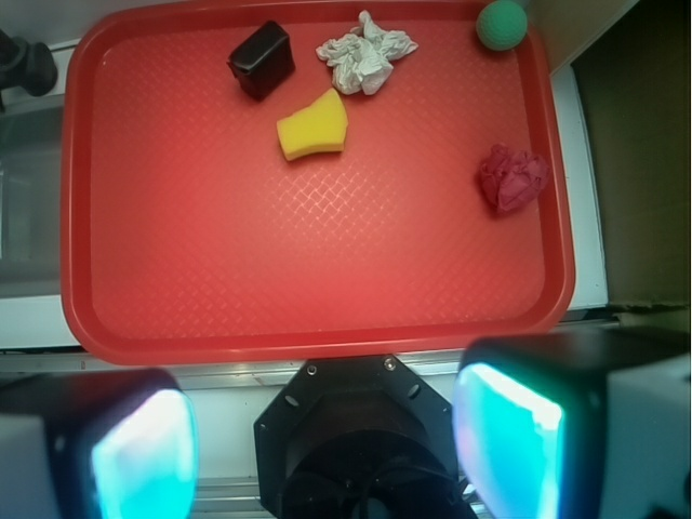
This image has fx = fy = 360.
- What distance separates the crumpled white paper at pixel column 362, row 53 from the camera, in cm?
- 26.2 cm
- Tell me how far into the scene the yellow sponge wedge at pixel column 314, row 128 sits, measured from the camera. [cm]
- 26.4 cm
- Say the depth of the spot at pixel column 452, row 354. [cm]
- 28.6 cm
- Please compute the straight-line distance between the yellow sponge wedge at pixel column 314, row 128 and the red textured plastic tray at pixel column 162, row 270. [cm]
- 16.3 cm
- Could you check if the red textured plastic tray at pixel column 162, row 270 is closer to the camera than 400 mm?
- yes
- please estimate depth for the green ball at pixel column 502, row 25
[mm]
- 275 mm
